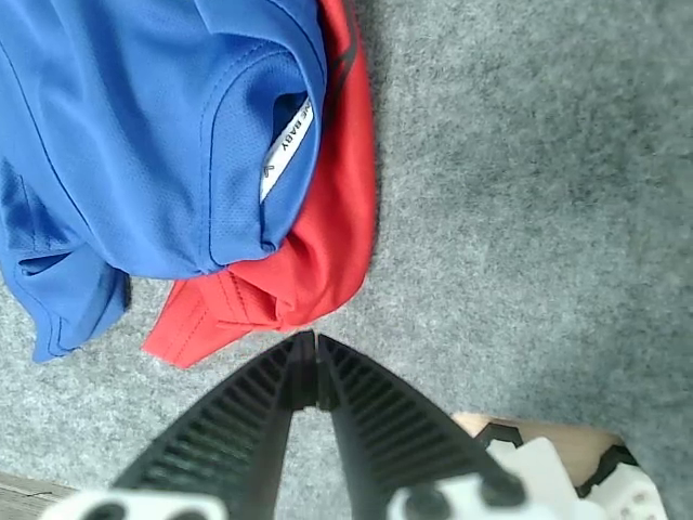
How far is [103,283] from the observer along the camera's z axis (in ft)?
0.76

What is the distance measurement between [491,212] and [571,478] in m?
0.13

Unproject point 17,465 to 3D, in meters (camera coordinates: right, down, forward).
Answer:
(-0.183, 0.115, 0.273)

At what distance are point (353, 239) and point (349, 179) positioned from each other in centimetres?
2.5

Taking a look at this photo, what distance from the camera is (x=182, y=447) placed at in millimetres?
88

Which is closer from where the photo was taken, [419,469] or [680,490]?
[419,469]

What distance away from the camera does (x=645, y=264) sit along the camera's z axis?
0.675 feet

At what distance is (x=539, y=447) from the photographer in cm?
22.6

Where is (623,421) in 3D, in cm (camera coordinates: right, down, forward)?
(12.3, 7.1, 21.7)

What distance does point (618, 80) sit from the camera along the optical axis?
19.5cm

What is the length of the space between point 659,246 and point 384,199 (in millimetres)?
116

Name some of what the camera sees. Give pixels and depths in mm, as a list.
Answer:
- blue shirt (142, 142): 176 mm
- red shirt (326, 239): 191 mm

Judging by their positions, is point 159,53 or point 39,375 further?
point 39,375

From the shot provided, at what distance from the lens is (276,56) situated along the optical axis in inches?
6.53

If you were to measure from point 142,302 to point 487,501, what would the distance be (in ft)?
0.71

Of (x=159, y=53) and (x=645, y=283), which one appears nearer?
(x=159, y=53)

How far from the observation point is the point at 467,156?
209 mm

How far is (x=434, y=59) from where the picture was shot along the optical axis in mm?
205
